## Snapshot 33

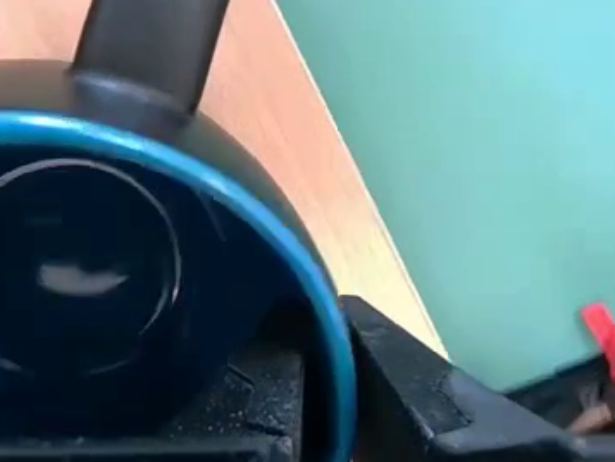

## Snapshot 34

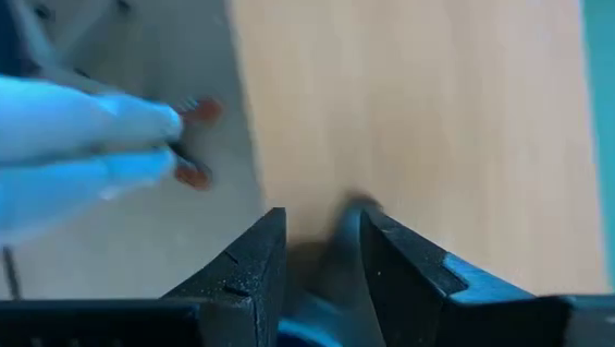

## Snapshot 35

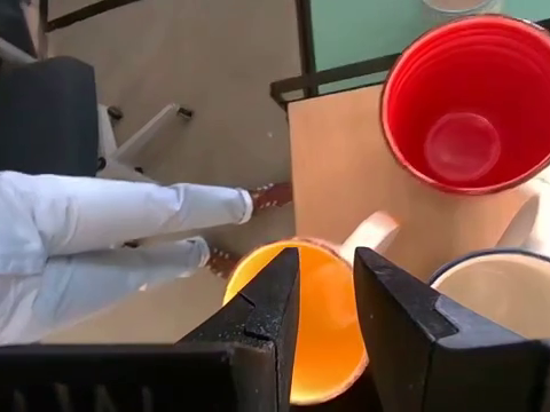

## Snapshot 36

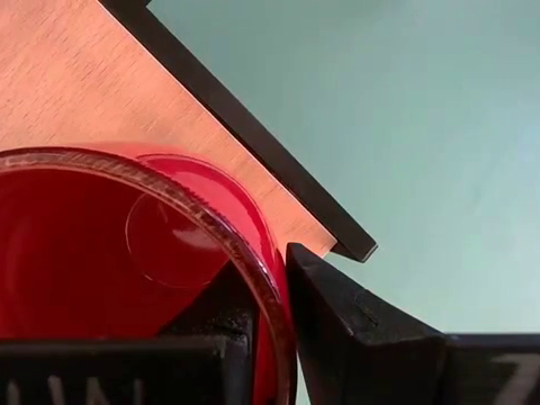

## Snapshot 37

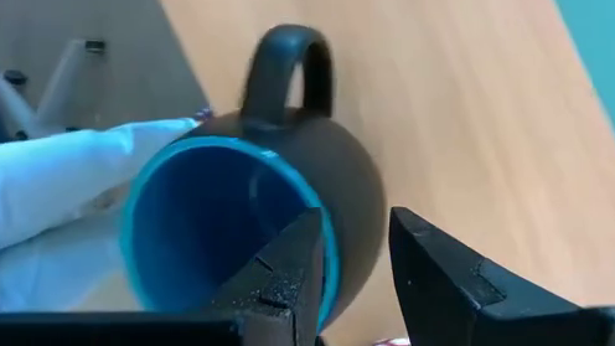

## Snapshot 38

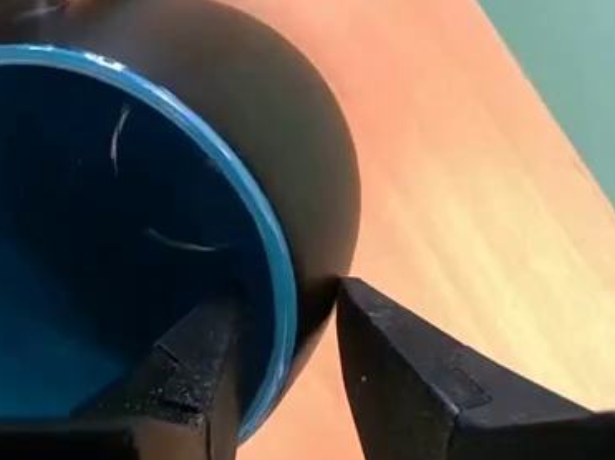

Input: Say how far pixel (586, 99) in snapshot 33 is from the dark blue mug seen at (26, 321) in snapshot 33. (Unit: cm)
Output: Approx. 28.7 cm
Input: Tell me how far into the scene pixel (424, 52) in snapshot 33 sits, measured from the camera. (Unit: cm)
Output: Approx. 28.6 cm
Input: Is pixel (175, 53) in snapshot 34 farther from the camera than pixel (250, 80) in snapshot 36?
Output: Yes
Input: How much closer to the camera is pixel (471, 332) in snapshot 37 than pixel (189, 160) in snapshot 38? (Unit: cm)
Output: 8.4 cm
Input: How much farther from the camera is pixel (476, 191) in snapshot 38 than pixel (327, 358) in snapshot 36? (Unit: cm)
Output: 11.7 cm
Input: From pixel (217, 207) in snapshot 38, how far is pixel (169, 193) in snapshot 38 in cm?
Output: Approx. 1.5 cm
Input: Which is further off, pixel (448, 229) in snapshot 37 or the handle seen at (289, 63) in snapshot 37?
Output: Pixel (448, 229) in snapshot 37
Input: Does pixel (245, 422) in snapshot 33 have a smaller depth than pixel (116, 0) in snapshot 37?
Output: Yes
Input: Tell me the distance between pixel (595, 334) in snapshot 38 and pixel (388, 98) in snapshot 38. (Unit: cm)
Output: Approx. 11.3 cm
